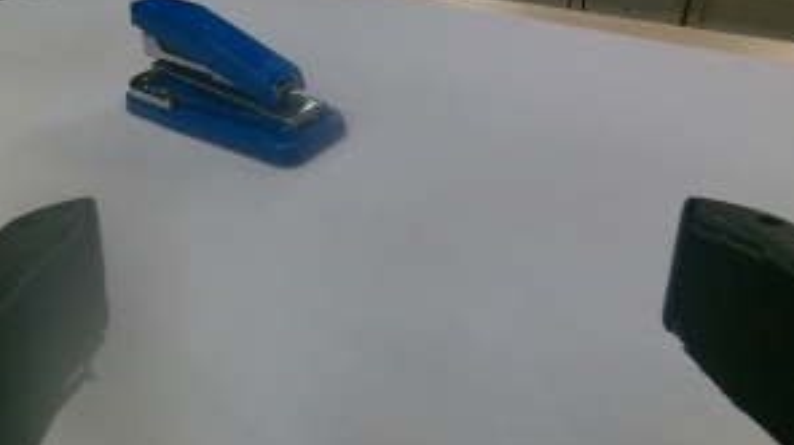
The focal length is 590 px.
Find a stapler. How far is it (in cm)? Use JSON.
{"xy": [218, 92], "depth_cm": 30.5}
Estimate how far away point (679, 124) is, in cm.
29.5
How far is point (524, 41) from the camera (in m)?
0.402
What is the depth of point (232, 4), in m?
0.513
